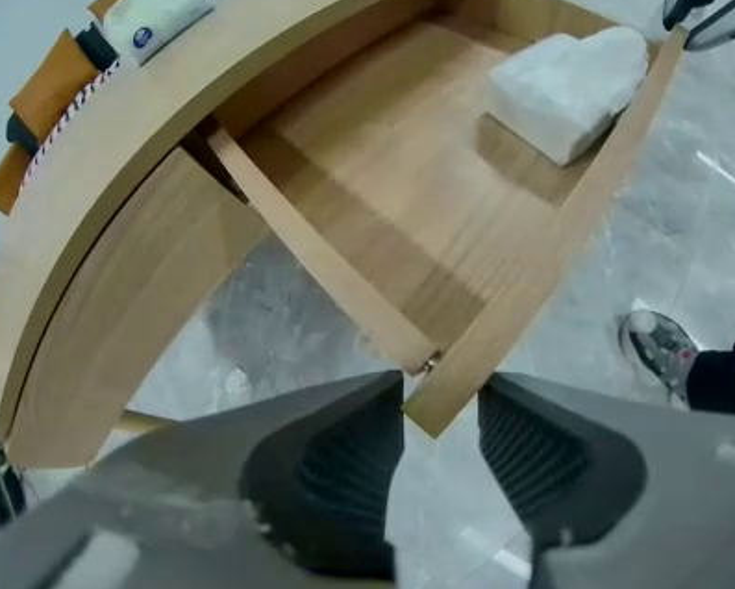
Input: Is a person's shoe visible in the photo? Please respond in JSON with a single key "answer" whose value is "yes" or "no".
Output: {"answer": "yes"}
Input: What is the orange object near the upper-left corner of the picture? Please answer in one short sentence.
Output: It is an orange cushion.
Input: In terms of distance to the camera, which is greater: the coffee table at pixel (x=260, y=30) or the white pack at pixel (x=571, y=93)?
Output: the coffee table
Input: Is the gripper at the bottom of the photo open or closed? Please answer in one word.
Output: Open
